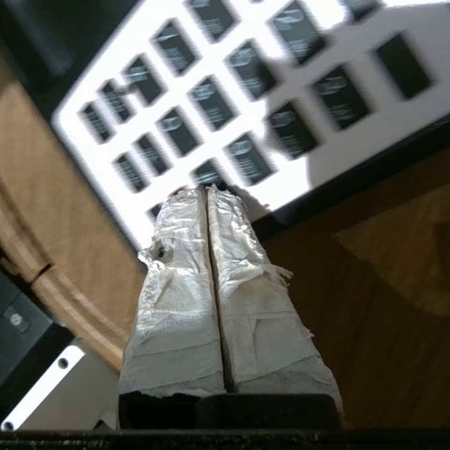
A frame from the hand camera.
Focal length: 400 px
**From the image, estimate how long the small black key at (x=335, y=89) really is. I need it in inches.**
approximately 0.6 inches

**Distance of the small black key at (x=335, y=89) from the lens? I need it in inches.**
approximately 4.1 inches

